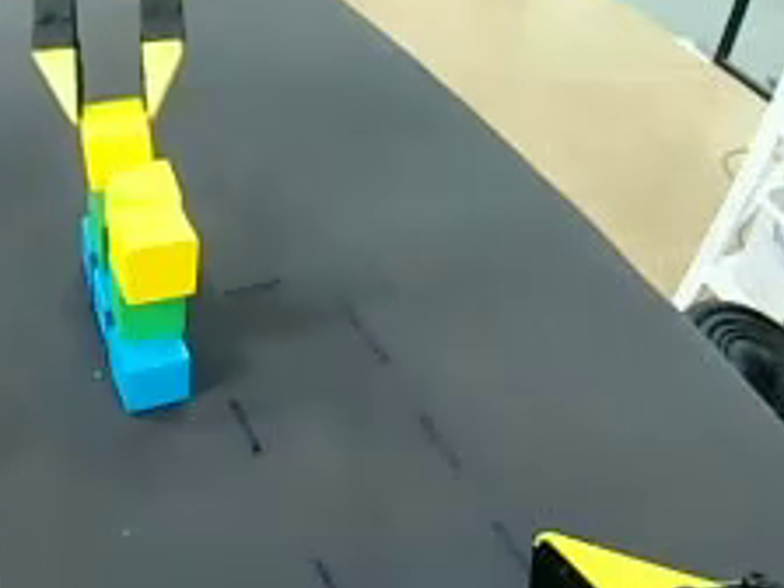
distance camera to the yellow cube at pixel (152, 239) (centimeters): 29
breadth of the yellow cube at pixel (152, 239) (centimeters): 4
